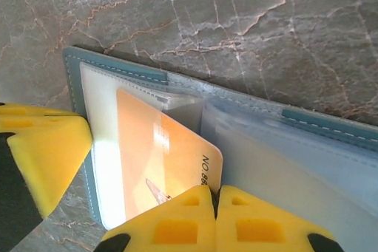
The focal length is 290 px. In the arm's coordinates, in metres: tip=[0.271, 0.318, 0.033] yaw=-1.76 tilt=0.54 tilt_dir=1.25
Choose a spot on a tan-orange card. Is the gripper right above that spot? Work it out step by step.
Tan-orange card: at (155, 139)
Going straight down, the gripper lands at: (233, 182)
Gap right in the picture ~ -0.028 m
Gap up in the picture ~ 0.012 m
Picture right, in the arm's axes = (cos(yaw), sin(yaw)) = (cos(-1.76), sin(-1.76)) = (-0.188, -0.982)
Picture up, in the arm's axes = (-sin(yaw), cos(yaw)) = (0.982, -0.188)
Move = gap right * picture right + gap up * picture up = -0.028 * (-0.188, -0.982) + 0.012 * (0.982, -0.188) = (0.017, 0.025) m
Target = tip + move = (0.271, 0.318) + (0.017, 0.025) = (0.288, 0.343) m
Distance to move = sqrt(0.017**2 + 0.025**2) = 0.030 m
Lined up (within 0.02 m)? 0.030 >= 0.02, so no
